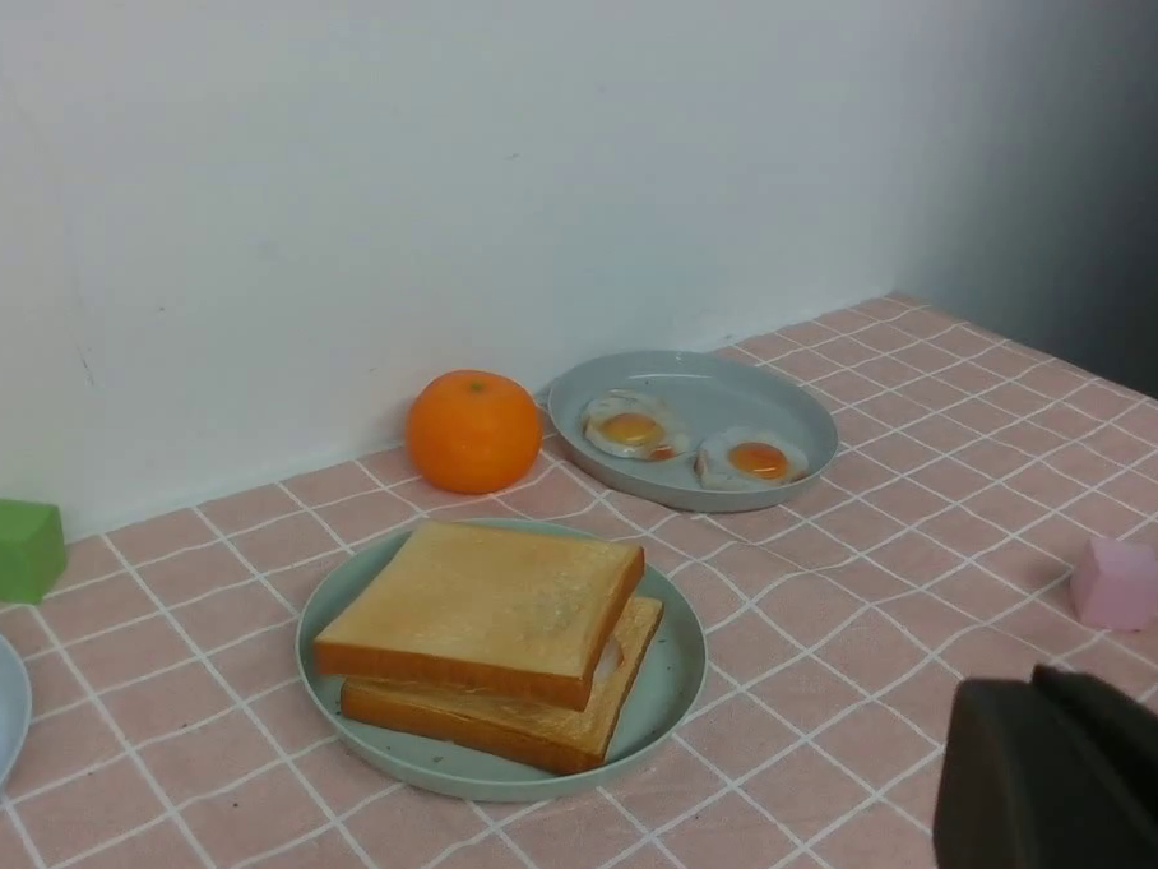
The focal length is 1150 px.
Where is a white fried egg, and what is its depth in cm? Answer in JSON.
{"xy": [633, 429], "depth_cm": 75.5}
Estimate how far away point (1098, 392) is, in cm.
94.1
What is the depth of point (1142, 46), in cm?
107.0
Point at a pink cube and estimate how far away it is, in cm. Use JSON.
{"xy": [1115, 588], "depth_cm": 63.0}
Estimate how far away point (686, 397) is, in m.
0.807
